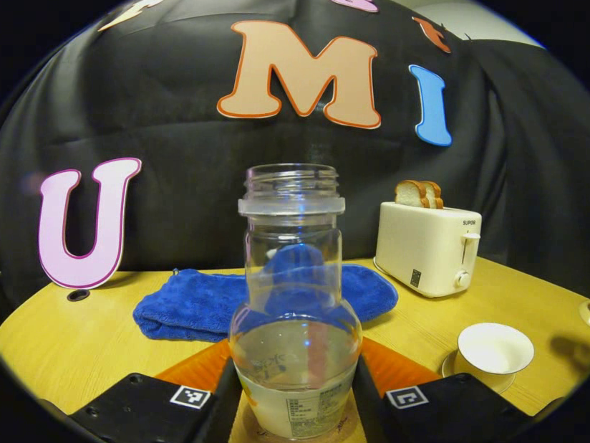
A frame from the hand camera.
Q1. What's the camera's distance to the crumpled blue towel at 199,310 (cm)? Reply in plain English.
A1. The scene depth at the crumpled blue towel at 199,310 is 21.9 centimetres.

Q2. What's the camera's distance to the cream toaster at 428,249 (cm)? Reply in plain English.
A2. The scene depth at the cream toaster at 428,249 is 31.1 centimetres.

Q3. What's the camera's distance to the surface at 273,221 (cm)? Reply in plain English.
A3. The scene depth at the surface at 273,221 is 8.4 centimetres.

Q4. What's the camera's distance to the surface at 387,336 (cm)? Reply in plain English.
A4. The scene depth at the surface at 387,336 is 20.5 centimetres.

